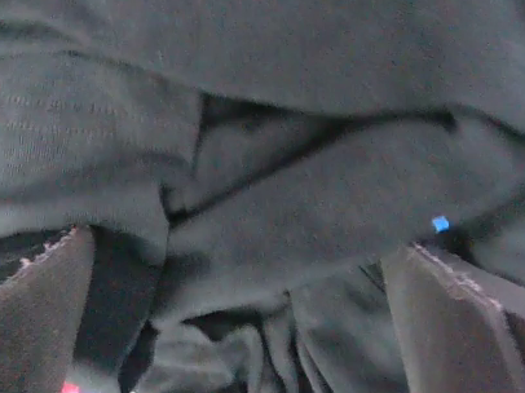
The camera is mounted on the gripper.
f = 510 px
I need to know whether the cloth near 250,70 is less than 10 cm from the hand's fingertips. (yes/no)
yes
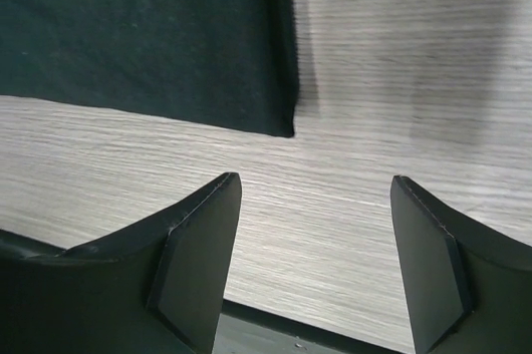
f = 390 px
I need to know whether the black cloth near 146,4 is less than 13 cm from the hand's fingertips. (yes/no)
yes
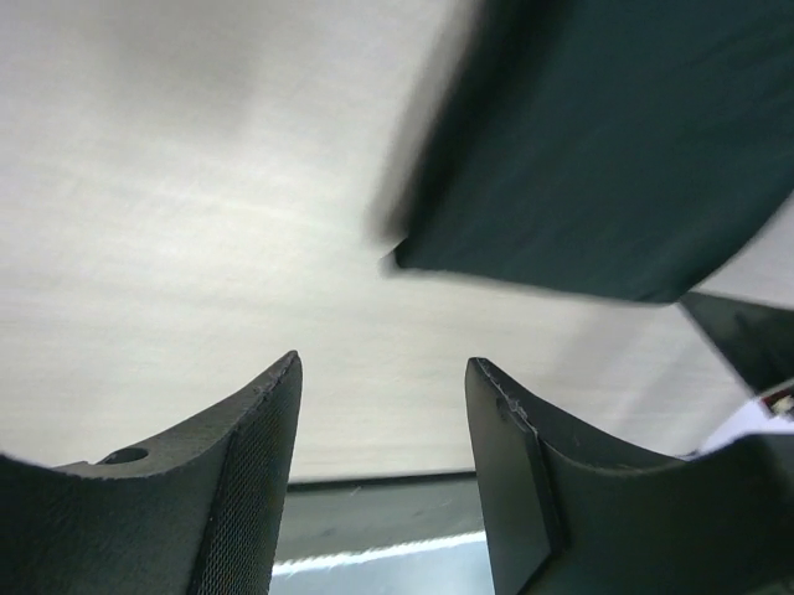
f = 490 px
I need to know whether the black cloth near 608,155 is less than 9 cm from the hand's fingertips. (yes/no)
no
